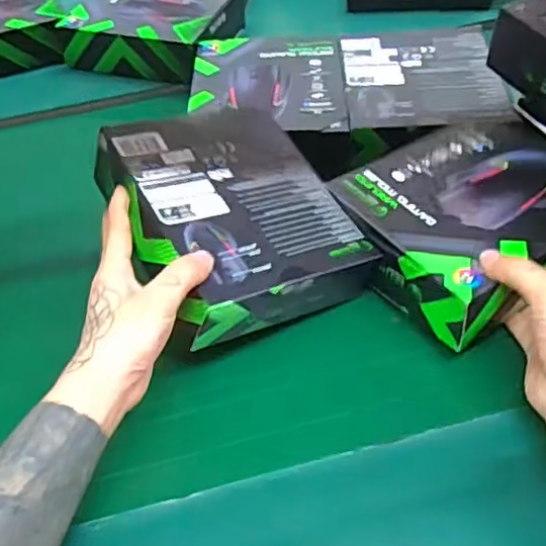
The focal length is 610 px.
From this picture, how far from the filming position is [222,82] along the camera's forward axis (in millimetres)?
649

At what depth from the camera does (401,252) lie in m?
0.464

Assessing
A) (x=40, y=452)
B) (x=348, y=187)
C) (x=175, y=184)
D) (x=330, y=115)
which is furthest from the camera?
(x=330, y=115)

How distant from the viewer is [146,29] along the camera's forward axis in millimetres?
710

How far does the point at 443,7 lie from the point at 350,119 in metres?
0.333

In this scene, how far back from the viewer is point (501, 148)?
53.9cm

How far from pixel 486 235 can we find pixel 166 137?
0.255 meters

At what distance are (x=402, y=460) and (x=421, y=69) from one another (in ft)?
1.378

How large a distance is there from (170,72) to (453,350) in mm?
475

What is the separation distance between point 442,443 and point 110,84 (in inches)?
23.18

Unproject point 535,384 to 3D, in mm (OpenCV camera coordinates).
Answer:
(172, 75, 409)

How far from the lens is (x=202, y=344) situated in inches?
16.56

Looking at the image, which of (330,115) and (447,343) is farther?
(330,115)

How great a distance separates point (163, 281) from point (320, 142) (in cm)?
27.1

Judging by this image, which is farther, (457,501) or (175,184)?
(175,184)

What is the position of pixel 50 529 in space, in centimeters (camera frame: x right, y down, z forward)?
(-12.7, 14.6, 32.7)

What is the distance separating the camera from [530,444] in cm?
41.1

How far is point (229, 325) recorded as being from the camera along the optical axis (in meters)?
0.419

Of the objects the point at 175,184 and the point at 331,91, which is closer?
the point at 175,184

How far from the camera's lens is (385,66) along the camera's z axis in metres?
0.659

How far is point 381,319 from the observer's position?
492 millimetres

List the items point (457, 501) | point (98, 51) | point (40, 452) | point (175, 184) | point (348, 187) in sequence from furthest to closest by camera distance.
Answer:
point (98, 51) > point (348, 187) > point (175, 184) > point (457, 501) > point (40, 452)

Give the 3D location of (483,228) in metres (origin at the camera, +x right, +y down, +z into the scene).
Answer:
(0.156, -0.032, 0.471)
